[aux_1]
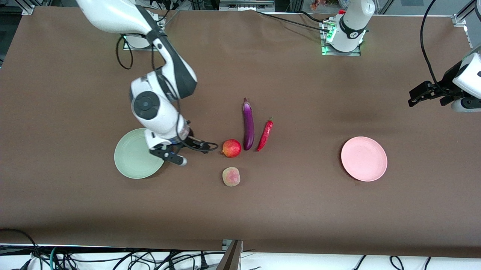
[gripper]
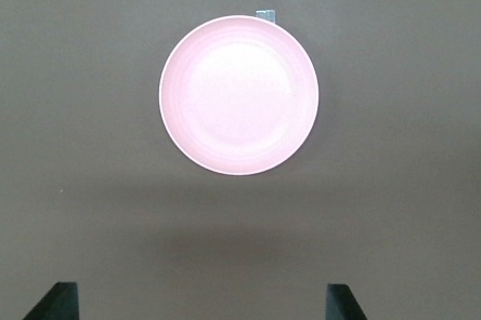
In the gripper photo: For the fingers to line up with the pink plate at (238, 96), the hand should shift 2.0 centimeters right.
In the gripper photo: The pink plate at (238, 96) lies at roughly 53.8 centimeters from the camera.
